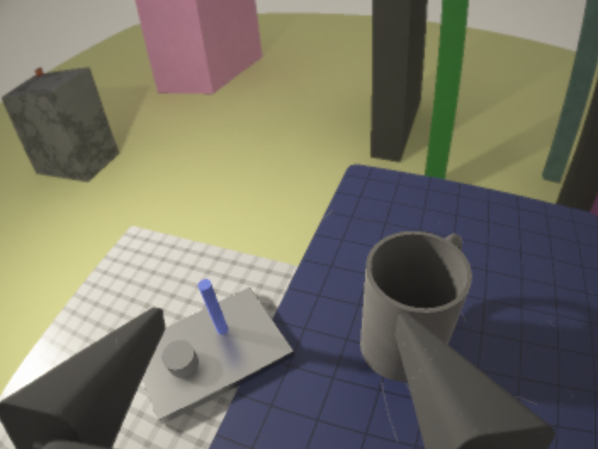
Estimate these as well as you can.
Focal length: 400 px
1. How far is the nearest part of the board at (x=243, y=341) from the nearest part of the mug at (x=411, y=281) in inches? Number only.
2.0
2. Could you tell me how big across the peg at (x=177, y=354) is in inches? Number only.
1.0
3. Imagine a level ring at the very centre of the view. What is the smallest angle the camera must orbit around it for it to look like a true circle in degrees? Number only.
48
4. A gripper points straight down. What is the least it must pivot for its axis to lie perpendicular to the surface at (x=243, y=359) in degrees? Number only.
0
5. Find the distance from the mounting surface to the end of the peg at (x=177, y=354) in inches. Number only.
0.5
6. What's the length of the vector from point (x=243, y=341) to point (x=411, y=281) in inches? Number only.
5.4
